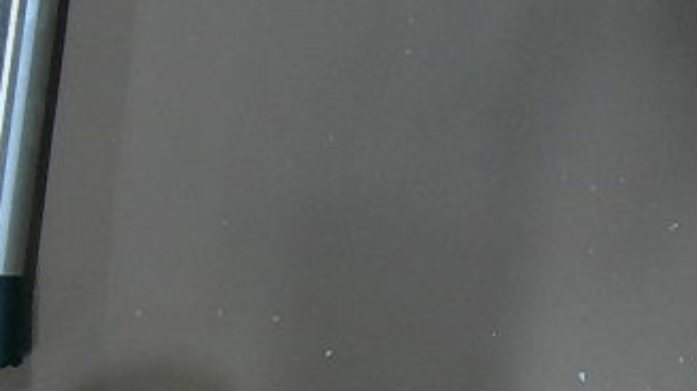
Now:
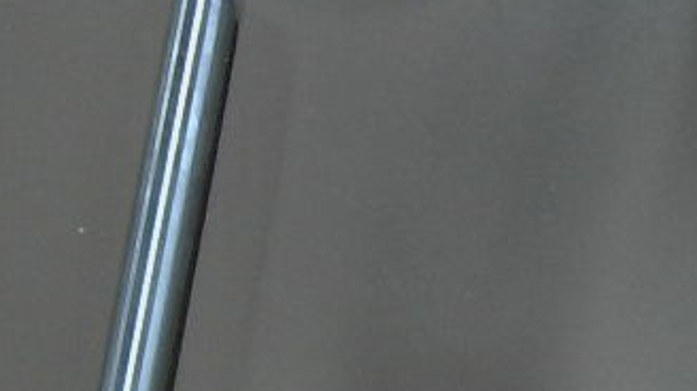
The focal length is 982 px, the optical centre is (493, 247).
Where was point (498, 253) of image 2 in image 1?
[359, 92]
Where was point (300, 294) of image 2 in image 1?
[161, 146]
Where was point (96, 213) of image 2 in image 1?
out of view
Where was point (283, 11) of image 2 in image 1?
out of view
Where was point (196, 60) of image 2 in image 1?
out of view
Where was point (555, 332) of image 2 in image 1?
[422, 168]
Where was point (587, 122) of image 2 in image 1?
out of view
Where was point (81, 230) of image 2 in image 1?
out of view
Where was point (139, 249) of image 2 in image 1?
out of view
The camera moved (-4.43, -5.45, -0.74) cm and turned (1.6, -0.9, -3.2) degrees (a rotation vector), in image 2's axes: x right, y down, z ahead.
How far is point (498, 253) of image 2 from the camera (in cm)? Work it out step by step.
In image 1: (359, 92)
Lens distortion: small
With the camera's turn undone = (359, 92) rotated by (-1.6, 0.9, 3.2) degrees = (383, 113)
Disparity in y = 113 - 253 = -140 px
Pixels from centre = 113 - 247 = -134 px
Depth = (focal length * move down - pixels from centre * move ahead) / disparity = (982 * (-5.45) - (-134) * (-0.74)) / (-140) = (-5351.9 - 99.16) / (-140) = -5451.06 / (-140) = 38.9 cm
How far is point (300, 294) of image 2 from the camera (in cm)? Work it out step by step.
In image 1: (161, 146)
Lens distortion: small
With the camera's turn undone = (161, 146) rotated by (-1.6, 0.9, 3.2) degrees = (184, 156)
Disparity in y = 156 - 294 = -138 px
Pixels from centre = 156 - 247 = -91 px
Depth = (focal length * move down - pixels from centre * move ahead) / disparity = (982 * (-5.45) - (-91) * (-0.74)) / (-138) = (-5351.9 - 67.34) / (-138) = -5419.24 / (-138) = 39.3 cm
